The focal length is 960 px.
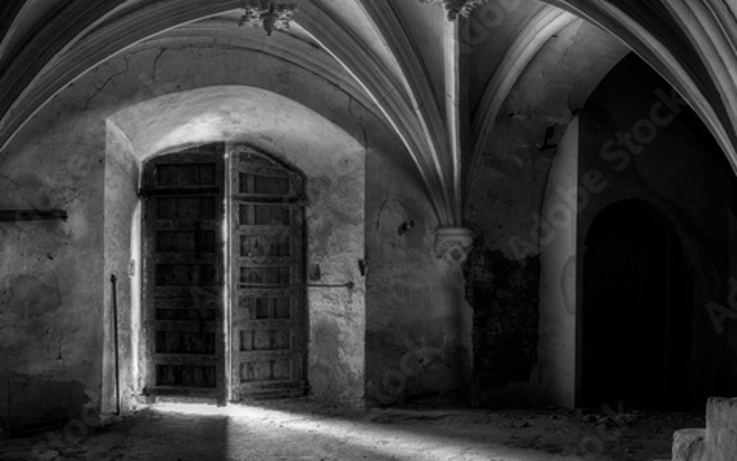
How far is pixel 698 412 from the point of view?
425 inches

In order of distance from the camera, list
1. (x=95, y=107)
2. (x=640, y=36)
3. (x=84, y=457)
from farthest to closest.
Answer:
(x=95, y=107) → (x=84, y=457) → (x=640, y=36)

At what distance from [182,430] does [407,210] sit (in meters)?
3.56

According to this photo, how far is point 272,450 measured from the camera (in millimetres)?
8893

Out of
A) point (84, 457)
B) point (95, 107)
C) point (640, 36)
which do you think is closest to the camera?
point (640, 36)

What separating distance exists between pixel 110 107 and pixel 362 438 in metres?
4.41

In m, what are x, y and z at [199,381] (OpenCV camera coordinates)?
(-2.08, 1.85, 12.07)

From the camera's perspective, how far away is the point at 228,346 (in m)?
11.9

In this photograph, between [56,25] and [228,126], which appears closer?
[56,25]

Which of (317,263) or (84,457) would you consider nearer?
(84,457)

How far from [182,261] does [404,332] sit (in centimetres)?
294

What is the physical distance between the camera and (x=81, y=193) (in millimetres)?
10310

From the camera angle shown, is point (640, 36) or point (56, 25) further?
point (56, 25)

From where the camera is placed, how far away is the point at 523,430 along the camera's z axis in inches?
381

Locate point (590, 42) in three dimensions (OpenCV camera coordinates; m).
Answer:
(2.32, -1.97, 9.82)

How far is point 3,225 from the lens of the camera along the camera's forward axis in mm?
9940

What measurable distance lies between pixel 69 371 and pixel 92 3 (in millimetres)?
3828

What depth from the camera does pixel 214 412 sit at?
37.2 ft

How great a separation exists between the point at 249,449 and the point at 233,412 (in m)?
2.38

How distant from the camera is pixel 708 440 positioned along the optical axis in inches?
244

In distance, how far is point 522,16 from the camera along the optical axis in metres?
9.89

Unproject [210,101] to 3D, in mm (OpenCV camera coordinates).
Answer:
(-1806, -1481, 11015)

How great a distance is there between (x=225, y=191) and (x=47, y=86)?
287 centimetres
